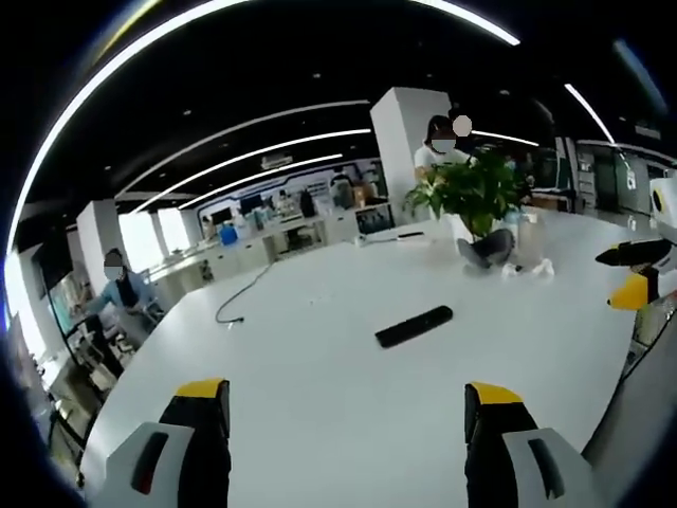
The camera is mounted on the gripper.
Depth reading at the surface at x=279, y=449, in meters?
0.206 m

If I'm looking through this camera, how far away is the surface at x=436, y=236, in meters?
0.871 m

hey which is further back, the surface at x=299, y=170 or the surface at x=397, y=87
the surface at x=299, y=170

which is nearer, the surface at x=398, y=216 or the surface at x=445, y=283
the surface at x=445, y=283

